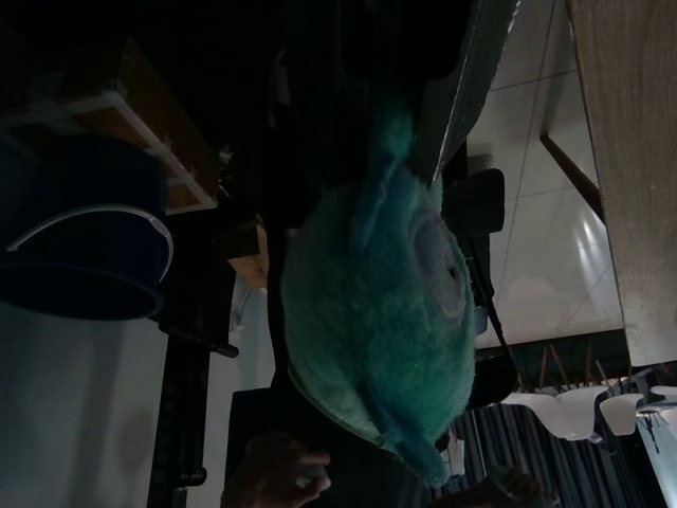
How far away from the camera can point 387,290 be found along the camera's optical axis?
0.062m

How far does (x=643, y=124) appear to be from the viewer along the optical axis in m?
0.295

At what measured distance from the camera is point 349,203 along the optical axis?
0.065 m

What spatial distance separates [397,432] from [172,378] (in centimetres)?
106.1

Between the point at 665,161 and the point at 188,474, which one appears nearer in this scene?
the point at 665,161

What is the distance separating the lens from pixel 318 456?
61.6 centimetres

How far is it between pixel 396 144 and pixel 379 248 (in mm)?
17

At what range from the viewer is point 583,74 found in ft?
0.825

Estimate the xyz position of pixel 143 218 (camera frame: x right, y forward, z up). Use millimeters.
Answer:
(-382, 822, 81)

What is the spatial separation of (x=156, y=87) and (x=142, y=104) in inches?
2.98

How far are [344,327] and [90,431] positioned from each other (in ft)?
3.442

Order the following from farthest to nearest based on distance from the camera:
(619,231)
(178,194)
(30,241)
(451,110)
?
(178,194), (30,241), (619,231), (451,110)

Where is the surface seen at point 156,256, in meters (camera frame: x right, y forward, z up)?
(-0.361, 0.832, 0.006)

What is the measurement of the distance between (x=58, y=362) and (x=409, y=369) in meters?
1.009

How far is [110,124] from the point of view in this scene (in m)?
0.845

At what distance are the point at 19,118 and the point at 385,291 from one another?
1041 millimetres

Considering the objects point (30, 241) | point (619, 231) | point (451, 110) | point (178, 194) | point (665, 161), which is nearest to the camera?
point (451, 110)

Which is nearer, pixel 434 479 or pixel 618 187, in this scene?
pixel 434 479

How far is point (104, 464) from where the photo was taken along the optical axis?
0.908 meters

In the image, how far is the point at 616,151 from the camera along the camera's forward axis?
1.065ft

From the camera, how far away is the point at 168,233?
0.842 meters

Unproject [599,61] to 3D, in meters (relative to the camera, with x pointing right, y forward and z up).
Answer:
(0.154, 0.241, 0.116)

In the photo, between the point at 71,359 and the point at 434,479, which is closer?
the point at 434,479
